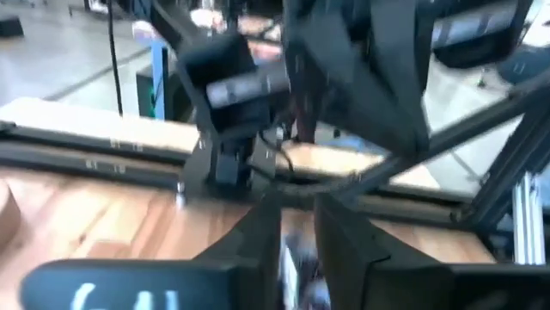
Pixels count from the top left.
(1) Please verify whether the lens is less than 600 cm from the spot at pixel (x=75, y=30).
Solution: Yes
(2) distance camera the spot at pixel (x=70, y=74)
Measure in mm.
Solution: 2741 mm
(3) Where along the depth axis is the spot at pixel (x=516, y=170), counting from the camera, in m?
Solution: 0.345 m
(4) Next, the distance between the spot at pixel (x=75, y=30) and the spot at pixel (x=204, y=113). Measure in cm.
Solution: 510.1 cm
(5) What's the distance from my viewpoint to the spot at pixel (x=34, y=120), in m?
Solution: 0.436 m
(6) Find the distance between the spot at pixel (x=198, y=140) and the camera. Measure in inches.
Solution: 17.1 in
